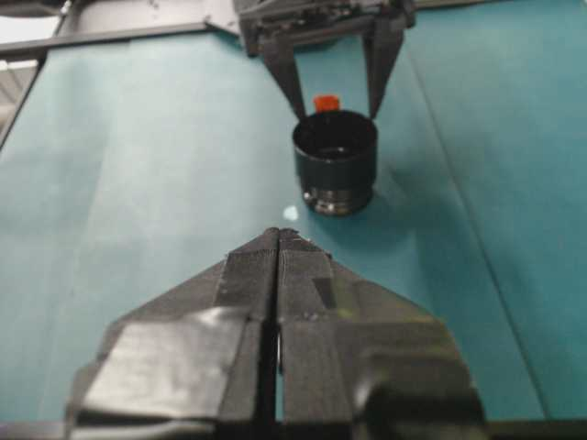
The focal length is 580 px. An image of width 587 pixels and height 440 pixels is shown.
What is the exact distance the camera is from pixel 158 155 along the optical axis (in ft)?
1.951

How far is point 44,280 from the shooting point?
1.570ft

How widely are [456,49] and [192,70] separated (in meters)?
0.331

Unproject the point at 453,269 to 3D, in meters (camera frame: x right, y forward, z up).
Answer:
(0.117, 0.454, -0.018)

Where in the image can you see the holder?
(335, 155)

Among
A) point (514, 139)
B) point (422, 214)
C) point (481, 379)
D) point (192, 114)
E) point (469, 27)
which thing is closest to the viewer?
point (481, 379)

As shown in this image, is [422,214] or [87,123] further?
[87,123]

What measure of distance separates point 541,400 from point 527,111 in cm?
34.7

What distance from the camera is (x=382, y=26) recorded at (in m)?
0.428

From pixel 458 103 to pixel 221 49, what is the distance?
12.85 inches

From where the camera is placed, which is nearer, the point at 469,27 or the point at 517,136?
the point at 517,136

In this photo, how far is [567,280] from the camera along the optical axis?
0.437 meters

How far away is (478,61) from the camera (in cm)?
68.3

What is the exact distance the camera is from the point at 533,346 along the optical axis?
0.397m

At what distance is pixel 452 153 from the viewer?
0.560 m

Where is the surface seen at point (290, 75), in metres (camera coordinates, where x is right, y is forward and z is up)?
(-0.012, 0.452, 0.135)

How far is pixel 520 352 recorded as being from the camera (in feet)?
1.293

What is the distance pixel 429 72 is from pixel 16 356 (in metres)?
0.525
